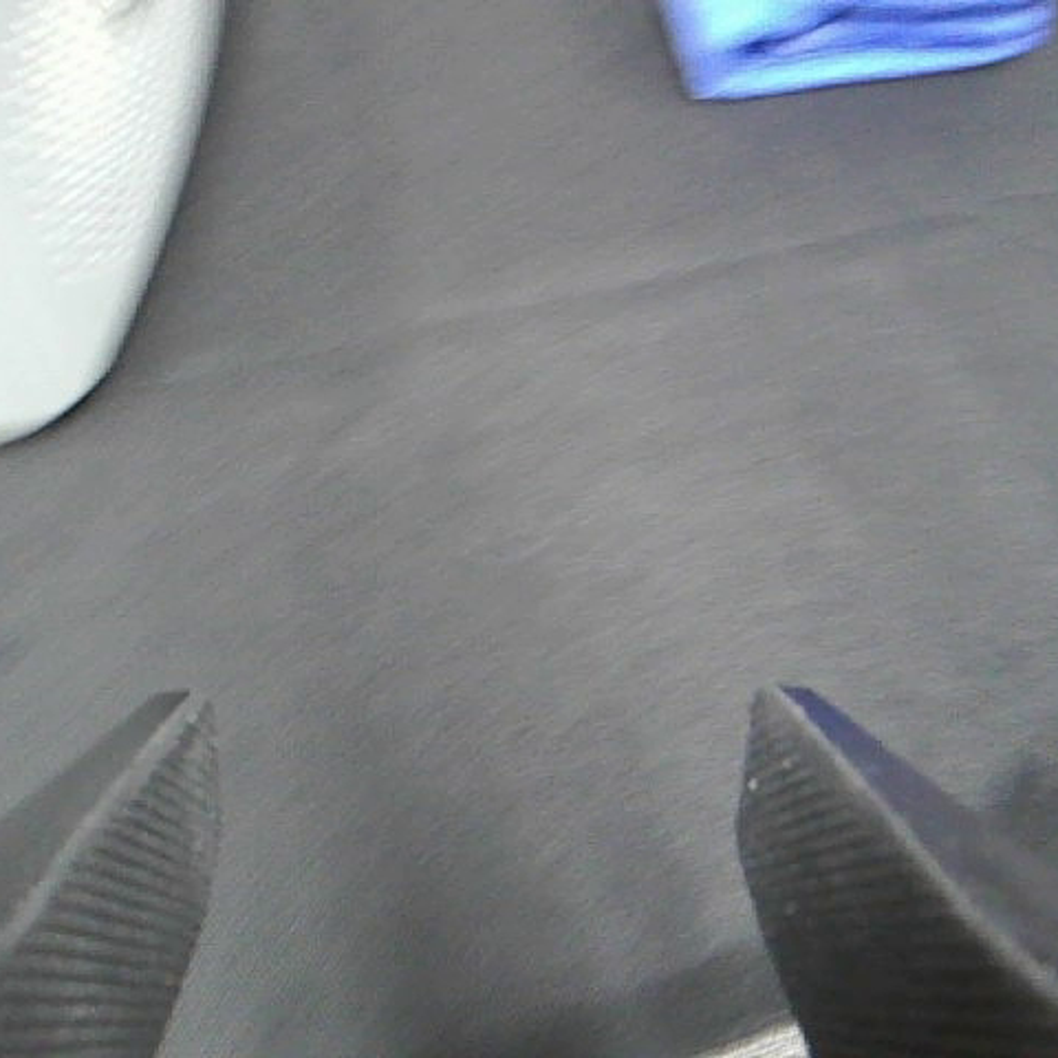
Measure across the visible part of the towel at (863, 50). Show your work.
Real size ≈ 17.4 cm
Edge pixels: (671, 50), (1032, 50)
Apparent size = 1032 − 671 = 361 px
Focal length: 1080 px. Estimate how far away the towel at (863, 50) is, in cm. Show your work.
Depth = focal length × real size / apparent size = 1080 × 17.4 / 361 = 52.1 cm
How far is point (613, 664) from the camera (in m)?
0.377
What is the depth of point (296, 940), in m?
0.329
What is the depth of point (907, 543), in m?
0.404
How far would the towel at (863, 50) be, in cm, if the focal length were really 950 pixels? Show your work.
Depth = focal length × real size / apparent size = 950 × 17.4 / 361 = 45.8 cm
